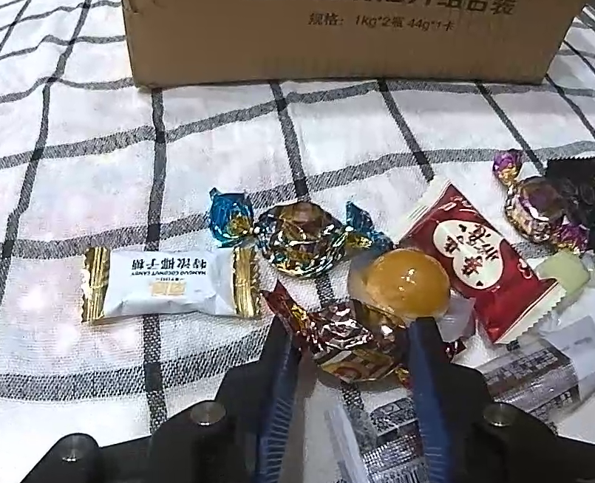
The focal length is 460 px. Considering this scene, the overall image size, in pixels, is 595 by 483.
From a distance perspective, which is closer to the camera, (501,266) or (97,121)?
(501,266)

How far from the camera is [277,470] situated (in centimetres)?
8.3

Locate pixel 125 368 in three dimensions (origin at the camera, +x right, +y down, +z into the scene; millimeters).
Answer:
(-53, 39, 128)

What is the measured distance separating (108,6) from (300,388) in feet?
0.91

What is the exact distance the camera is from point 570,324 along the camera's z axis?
0.14m

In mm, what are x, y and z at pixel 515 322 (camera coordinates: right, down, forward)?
(69, 27, 132)

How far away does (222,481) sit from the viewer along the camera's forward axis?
0.07 meters

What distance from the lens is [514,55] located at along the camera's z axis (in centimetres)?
21.3

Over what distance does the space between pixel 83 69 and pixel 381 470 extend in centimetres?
23.2

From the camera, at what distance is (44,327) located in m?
0.13

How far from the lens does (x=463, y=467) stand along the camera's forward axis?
0.223 feet

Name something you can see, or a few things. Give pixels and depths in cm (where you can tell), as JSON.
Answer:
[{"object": "round orange sweet", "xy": [406, 284], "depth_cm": 13.5}, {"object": "red-and-gold foil candy", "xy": [352, 340], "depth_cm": 11.6}, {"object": "clear barcoded pack", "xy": [395, 451]}, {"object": "white coconut candy", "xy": [171, 284], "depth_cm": 13.6}]

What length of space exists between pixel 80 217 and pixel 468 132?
0.578 ft

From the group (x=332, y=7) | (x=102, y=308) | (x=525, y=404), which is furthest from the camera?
(x=332, y=7)

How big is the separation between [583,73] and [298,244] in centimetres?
25.5

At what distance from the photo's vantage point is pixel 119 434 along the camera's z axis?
0.12 m

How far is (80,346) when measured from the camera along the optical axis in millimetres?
131

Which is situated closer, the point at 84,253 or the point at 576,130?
the point at 84,253
